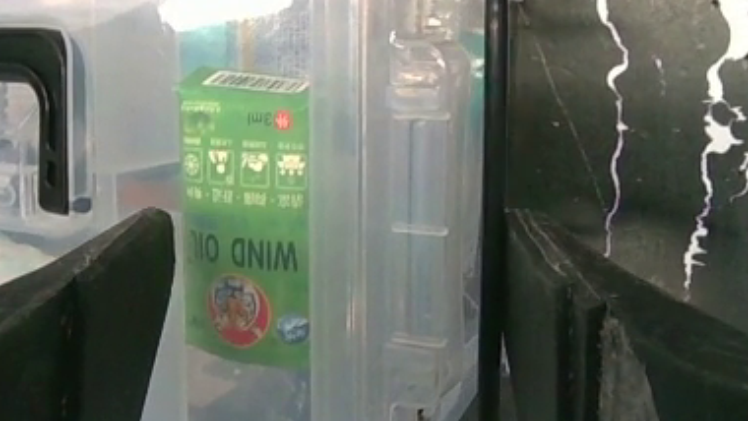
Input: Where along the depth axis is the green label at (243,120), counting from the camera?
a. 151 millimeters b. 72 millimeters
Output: a. 151 millimeters
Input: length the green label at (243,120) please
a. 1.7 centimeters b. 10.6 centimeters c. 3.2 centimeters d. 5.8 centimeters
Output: d. 5.8 centimeters
